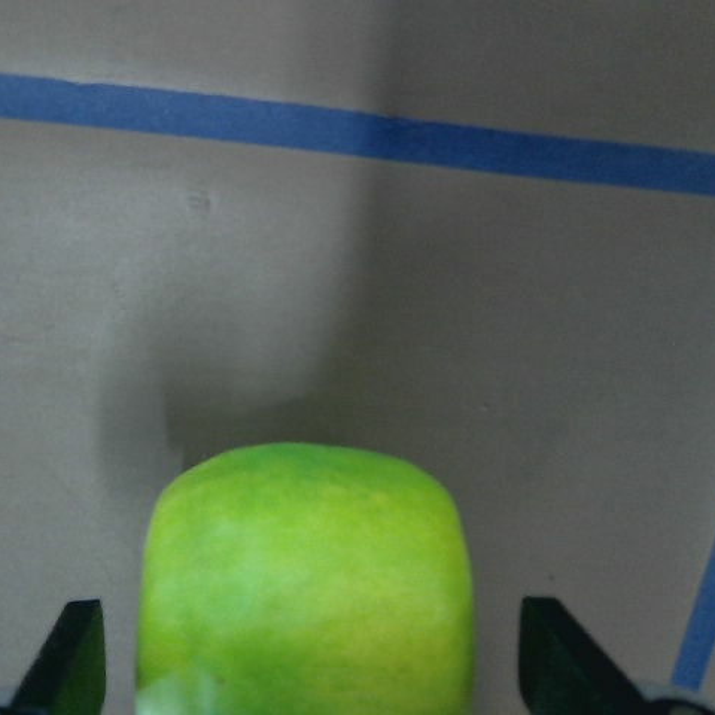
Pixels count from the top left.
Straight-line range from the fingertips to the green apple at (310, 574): 4.2 cm.
